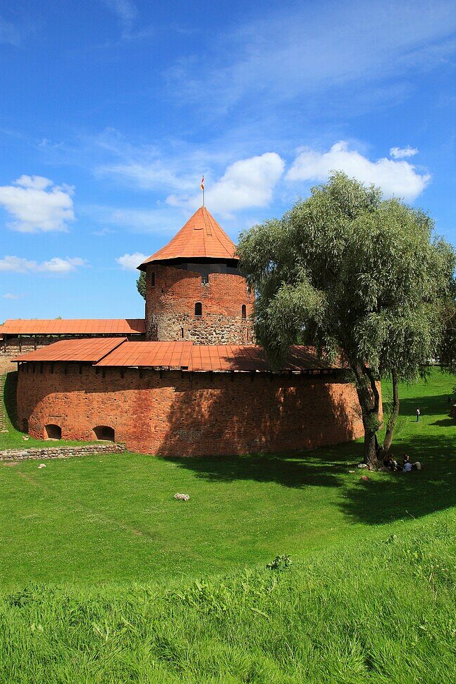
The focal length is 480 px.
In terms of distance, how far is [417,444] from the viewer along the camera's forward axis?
2109cm

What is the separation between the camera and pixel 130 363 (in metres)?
19.8

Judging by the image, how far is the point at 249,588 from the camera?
18.3 feet

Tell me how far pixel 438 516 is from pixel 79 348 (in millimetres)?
17044

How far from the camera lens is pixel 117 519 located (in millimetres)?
11821

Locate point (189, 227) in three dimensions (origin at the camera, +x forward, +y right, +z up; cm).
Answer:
(2744, -221, 659)

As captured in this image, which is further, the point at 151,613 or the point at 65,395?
the point at 65,395

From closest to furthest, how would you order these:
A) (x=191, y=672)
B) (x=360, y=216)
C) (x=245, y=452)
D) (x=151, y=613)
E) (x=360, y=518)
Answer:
(x=191, y=672) < (x=151, y=613) < (x=360, y=518) < (x=360, y=216) < (x=245, y=452)

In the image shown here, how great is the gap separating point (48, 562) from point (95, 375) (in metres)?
11.8

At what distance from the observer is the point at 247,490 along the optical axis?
48.1ft

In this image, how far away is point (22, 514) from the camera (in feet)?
39.4

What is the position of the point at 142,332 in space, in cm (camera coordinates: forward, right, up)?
(2873, -511, 57)

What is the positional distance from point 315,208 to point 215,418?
920 cm

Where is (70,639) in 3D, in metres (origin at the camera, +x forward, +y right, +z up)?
(4.51, -1.47, -2.79)

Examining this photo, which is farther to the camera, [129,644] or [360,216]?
[360,216]

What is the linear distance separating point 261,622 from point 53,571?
5343 millimetres

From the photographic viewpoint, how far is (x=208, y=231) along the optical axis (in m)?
26.9

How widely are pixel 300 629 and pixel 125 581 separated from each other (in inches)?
155

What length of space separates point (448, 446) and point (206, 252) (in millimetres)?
14915

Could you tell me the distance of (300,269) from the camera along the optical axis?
15154 mm

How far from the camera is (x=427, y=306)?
15.0 m

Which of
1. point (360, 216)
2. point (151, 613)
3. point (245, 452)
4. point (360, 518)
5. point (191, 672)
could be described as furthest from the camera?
point (245, 452)

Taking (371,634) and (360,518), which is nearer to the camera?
(371,634)
